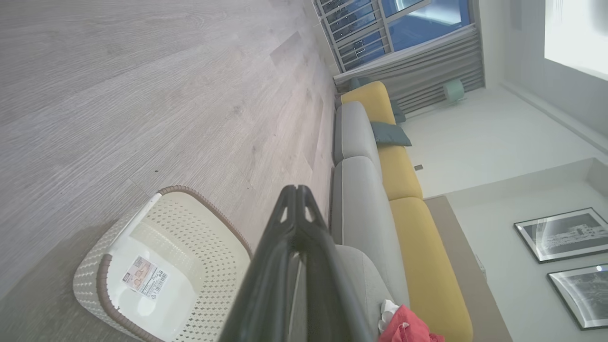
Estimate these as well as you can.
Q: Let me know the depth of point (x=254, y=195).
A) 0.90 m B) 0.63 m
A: A)
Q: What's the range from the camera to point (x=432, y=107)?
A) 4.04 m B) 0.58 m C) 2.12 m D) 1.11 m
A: A)
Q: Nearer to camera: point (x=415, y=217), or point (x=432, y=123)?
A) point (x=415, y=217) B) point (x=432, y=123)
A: A)
